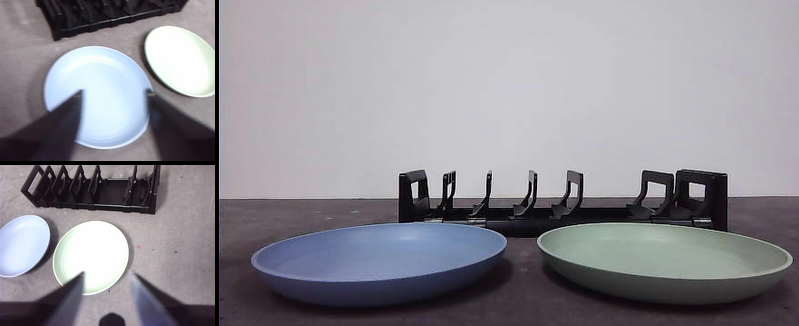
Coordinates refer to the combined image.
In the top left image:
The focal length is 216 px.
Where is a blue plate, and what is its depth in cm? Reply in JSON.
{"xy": [96, 94], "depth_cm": 40.7}
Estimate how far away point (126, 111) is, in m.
0.402
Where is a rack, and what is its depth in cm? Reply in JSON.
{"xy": [111, 2], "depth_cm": 55.9}
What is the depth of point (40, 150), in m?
0.075
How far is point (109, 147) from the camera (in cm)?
33.7
